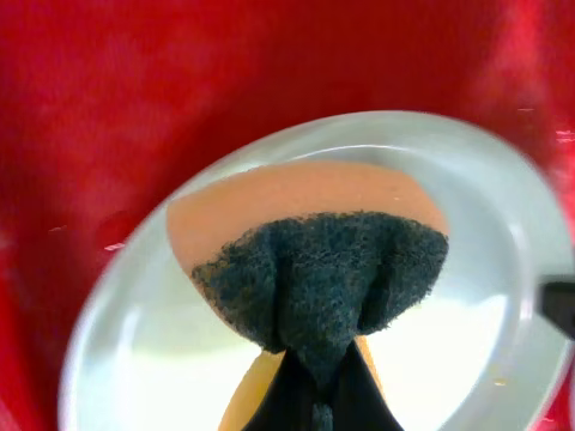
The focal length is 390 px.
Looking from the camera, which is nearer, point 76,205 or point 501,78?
point 76,205

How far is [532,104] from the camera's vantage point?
148 mm

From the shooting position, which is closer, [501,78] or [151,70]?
[151,70]

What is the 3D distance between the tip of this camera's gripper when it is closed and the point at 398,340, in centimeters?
8.0

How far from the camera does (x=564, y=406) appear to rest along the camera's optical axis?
0.20m

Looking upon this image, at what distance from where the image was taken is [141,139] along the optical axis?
0.387ft

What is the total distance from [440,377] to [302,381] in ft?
0.44

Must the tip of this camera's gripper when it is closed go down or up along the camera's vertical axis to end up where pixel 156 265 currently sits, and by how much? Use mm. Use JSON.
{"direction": "up", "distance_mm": 19}

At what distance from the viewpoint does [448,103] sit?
0.455 ft

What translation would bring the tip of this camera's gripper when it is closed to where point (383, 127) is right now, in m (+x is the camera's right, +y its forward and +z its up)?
(0.023, 0.029, 0.062)

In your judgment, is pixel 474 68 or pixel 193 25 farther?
pixel 474 68

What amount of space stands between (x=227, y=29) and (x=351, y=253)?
0.268 feet

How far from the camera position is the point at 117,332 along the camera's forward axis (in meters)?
0.13

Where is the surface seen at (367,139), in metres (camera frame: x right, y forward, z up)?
(0.026, 0.125, 0.025)

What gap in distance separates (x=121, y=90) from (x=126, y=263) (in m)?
0.05

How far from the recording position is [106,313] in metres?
0.13

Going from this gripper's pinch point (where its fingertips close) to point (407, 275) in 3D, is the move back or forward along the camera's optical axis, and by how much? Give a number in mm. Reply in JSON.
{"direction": "back", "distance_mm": 20}

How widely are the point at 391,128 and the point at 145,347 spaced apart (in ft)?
0.35

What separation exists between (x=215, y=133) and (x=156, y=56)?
2.6cm

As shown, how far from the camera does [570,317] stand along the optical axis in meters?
0.14

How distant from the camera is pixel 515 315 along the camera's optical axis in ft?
0.57

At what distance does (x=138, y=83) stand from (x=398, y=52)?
0.273 ft

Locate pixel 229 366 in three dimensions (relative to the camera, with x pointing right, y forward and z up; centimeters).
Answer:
(-2.0, 13.7, -5.3)

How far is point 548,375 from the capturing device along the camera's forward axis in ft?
0.57

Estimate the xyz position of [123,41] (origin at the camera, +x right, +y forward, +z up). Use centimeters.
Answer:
(-4.4, 11.0, 4.8)
